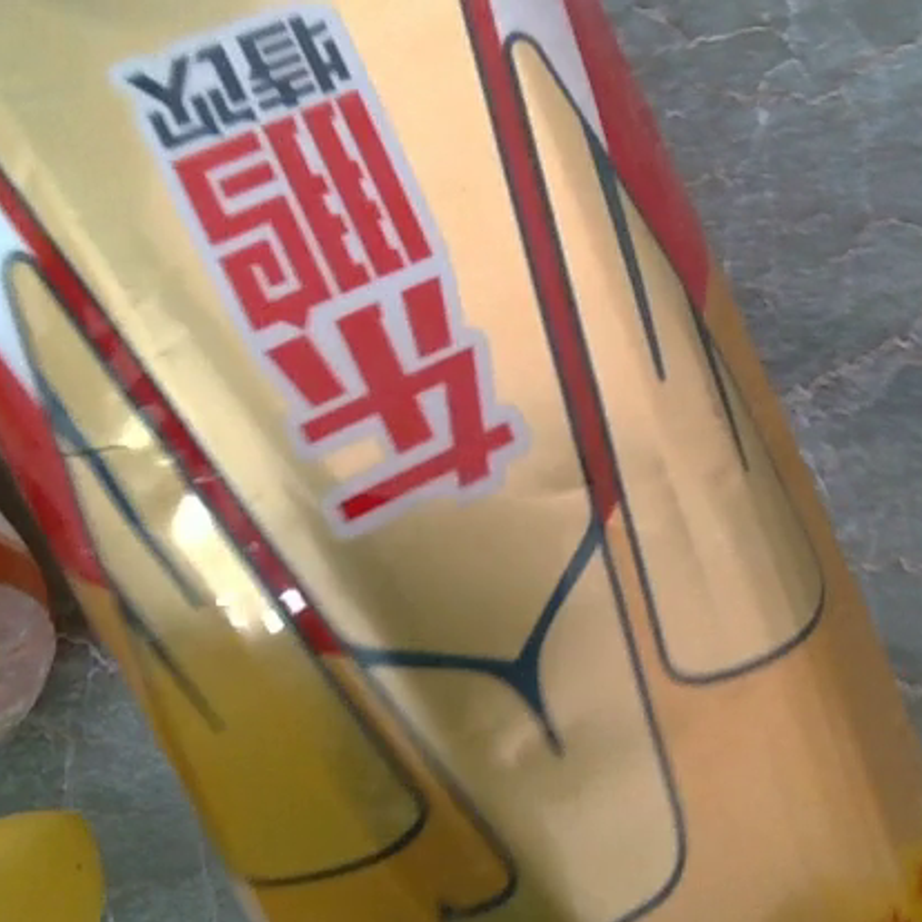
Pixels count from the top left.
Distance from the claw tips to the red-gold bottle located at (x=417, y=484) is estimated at 4.9 cm.
